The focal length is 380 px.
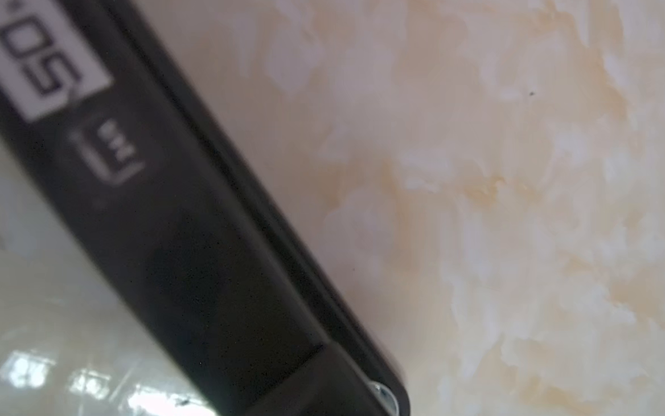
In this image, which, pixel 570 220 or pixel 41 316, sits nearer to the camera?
pixel 41 316

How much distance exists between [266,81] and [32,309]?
0.265 feet

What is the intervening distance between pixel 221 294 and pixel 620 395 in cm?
18.8

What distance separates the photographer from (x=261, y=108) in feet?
0.362

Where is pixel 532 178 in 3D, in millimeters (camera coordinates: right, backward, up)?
(73, -132, 10)

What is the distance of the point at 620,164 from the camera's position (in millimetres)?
139

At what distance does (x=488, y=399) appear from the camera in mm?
141

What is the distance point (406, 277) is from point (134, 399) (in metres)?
0.087

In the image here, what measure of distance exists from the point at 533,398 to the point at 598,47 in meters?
0.130

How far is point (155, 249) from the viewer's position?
70mm

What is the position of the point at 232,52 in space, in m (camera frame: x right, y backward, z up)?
(-0.025, -0.107, 0.038)

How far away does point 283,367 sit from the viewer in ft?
0.237

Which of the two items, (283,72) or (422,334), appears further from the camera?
(422,334)

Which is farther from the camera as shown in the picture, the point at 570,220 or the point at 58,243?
the point at 570,220

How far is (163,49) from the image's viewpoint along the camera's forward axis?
4.10 inches

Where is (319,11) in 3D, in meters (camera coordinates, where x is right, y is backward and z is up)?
(-0.003, -0.110, 0.051)

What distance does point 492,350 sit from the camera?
13.9cm

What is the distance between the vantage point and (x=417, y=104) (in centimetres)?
11.9

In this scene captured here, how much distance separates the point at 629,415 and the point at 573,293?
7.6 centimetres

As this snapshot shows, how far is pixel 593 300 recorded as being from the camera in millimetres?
146

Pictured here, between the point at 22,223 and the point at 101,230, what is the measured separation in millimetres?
50
